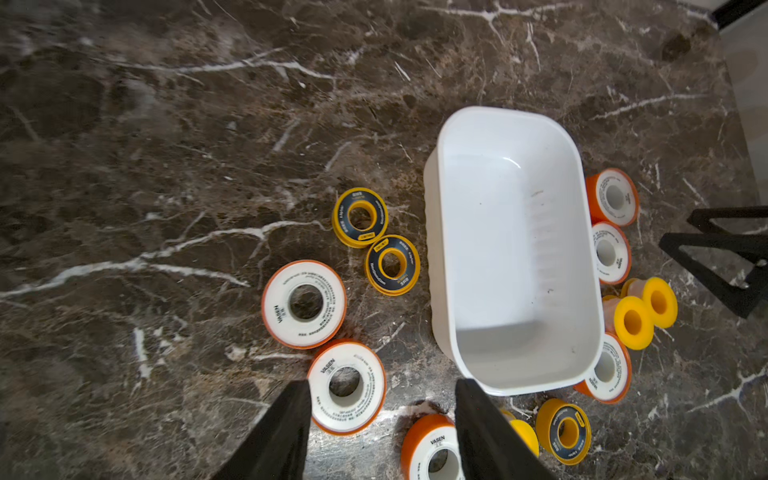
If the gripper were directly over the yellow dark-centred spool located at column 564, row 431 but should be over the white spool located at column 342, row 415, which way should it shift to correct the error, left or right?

left

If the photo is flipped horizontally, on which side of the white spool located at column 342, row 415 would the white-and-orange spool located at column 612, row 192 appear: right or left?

left

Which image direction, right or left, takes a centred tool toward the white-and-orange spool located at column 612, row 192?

right

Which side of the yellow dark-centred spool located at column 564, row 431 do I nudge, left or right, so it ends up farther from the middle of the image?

left

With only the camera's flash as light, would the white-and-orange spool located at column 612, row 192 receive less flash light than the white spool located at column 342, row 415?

yes

